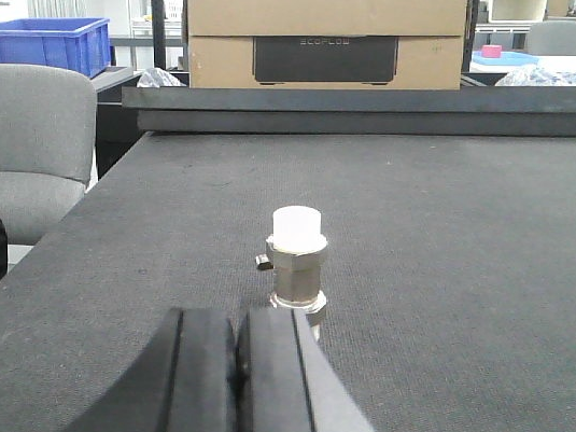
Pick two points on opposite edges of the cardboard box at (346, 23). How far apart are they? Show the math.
Physical size ≈ 45.7 cm
Endpoints: (186, 23), (464, 23)
Apparent size = 464 − 186 = 278 px
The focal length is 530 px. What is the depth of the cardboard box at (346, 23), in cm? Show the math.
Distance from the camera = focal length × physical size ÷ apparent size = 530 × 45.7 ÷ 278 = 87.1 cm
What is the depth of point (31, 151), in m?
1.184
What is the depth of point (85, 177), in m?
1.175
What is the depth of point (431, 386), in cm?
31.8
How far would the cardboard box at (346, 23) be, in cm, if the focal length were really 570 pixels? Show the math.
Distance from the camera = focal length × physical size ÷ apparent size = 570 × 45.7 ÷ 278 = 93.7 cm
